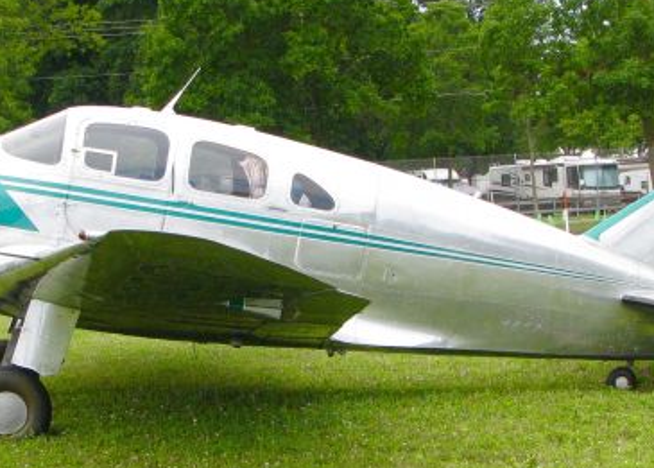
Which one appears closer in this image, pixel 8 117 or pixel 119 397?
pixel 119 397

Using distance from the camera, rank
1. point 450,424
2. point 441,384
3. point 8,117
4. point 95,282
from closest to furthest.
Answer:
point 95,282 → point 450,424 → point 441,384 → point 8,117

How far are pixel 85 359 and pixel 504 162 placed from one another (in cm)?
3325

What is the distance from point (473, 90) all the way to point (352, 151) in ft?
28.4

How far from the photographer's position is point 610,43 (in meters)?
28.0

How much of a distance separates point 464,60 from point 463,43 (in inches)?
41.3

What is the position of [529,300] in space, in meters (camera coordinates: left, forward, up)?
(-1.67, 8.06, -0.55)

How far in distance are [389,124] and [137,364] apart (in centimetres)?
3847

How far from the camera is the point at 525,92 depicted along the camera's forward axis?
30.4 meters

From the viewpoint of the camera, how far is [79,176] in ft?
23.6

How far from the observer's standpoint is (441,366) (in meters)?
9.86

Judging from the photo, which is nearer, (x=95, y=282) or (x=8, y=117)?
(x=95, y=282)

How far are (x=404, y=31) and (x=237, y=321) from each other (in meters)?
30.0

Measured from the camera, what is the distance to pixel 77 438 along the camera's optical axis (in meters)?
6.94

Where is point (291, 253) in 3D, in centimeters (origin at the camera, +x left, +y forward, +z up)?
(28, 749, -15)

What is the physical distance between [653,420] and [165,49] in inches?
1090

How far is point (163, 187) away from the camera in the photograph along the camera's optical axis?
7239 mm

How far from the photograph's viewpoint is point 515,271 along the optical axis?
26.2 feet

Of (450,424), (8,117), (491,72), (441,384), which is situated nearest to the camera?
(450,424)

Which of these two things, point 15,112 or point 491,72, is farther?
point 15,112

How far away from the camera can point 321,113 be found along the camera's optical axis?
35.8 m

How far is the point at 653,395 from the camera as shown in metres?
8.17

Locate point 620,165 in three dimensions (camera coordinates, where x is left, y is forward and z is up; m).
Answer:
(-15.62, 52.47, 3.60)
